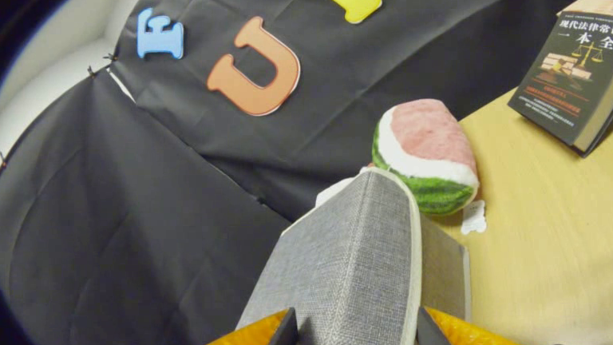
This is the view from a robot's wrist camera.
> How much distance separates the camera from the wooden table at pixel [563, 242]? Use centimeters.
14.5
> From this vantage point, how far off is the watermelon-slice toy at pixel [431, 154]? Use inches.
12.2
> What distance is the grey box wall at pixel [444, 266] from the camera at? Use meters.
0.201
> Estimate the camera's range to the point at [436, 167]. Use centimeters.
29.3
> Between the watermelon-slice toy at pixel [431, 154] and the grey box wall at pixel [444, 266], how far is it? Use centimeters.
17.4
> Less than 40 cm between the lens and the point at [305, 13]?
No.
